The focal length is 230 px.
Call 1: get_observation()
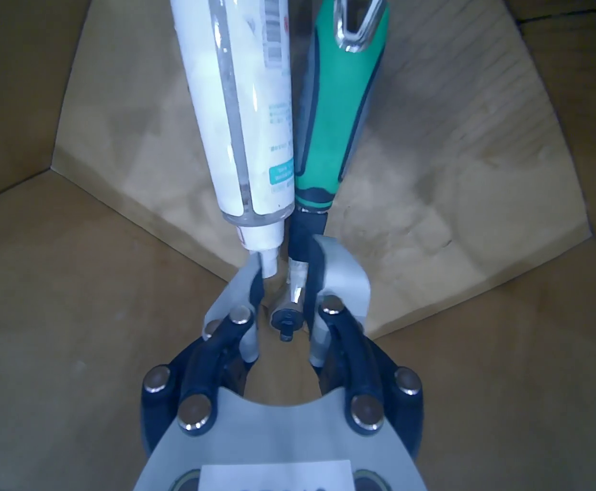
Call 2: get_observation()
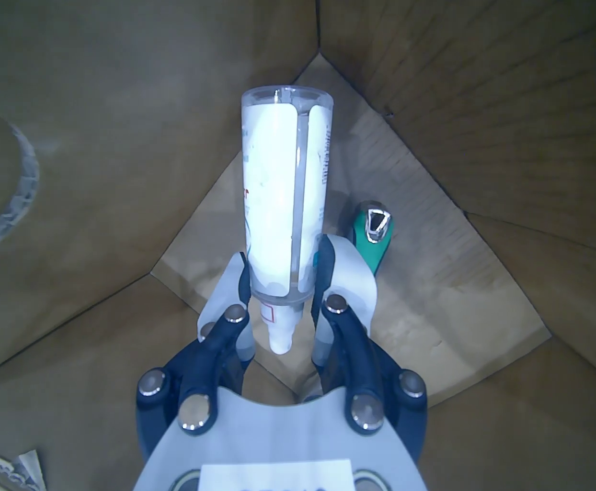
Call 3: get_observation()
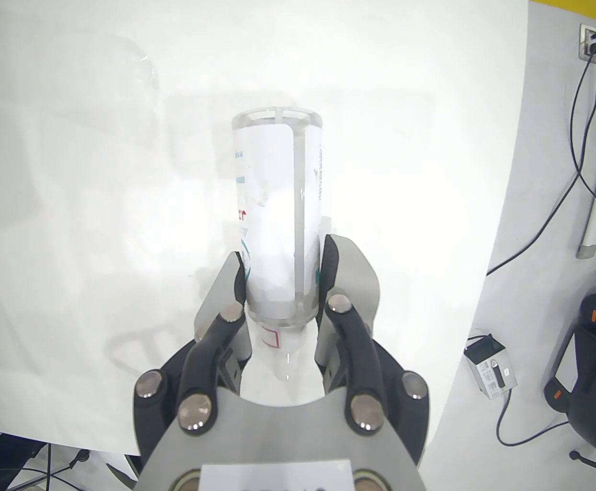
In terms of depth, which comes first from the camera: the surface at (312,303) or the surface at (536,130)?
Pretty sure it's the surface at (312,303).
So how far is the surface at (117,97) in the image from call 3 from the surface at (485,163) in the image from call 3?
That's roughly 0.205m.
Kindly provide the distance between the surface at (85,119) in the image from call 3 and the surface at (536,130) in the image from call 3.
About 1.107m apart.
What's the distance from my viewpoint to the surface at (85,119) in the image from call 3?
0.117m from the camera.
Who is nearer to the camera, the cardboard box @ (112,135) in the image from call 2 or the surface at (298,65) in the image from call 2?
The cardboard box @ (112,135) in the image from call 2 is nearer.
